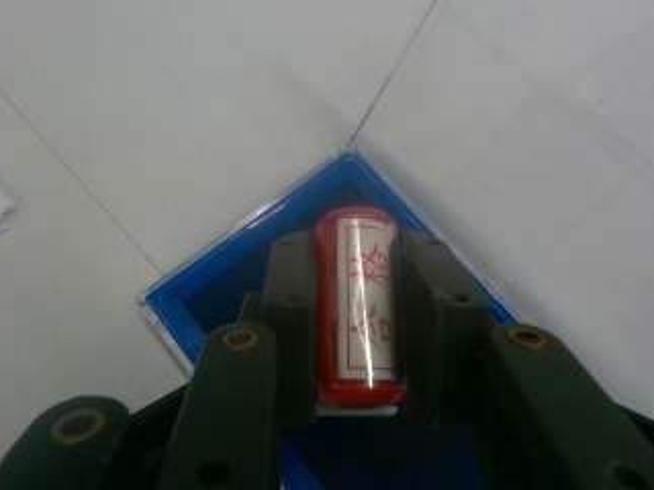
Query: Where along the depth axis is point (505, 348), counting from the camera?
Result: About 6.8 centimeters.
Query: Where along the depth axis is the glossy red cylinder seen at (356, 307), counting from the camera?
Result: About 8.6 centimeters.
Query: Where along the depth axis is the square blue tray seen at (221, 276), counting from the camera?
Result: About 13.3 centimeters.
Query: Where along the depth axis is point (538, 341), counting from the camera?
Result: About 7.1 centimeters.
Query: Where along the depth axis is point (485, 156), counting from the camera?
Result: About 17.6 centimeters.
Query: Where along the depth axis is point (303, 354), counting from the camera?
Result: About 7.5 centimeters.
